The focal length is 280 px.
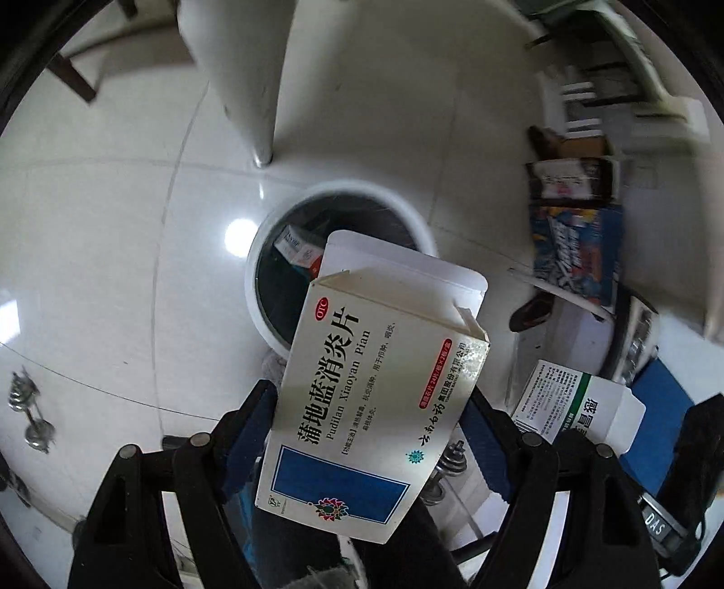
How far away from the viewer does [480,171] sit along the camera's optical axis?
0.64 meters

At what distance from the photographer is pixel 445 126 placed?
58.0 centimetres

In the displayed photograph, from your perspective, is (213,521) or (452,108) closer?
(213,521)

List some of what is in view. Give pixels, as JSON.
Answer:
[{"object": "glossy white tiled floor", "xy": [113, 272]}, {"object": "dark liner", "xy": [267, 254]}, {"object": "white table leg", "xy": [245, 82]}, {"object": "barcode", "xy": [522, 425]}]

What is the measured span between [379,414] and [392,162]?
24.02 inches

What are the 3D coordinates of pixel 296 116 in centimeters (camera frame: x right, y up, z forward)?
(-14.6, 41.3, 48.2)

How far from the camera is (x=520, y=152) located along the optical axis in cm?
66.5

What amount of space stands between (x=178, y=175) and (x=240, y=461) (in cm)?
61.1

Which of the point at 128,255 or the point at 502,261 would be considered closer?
the point at 128,255

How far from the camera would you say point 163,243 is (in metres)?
0.47

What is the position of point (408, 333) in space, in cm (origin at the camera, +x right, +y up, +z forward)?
(1.4, -0.8, 9.0)

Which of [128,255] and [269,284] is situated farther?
[128,255]

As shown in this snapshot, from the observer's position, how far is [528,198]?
0.72 metres

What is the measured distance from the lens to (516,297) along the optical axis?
2.643 feet

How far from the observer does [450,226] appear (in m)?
0.66

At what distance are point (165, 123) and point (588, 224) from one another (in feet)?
3.46

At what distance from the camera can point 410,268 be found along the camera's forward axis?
0.12 metres

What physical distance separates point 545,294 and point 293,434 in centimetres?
98.8
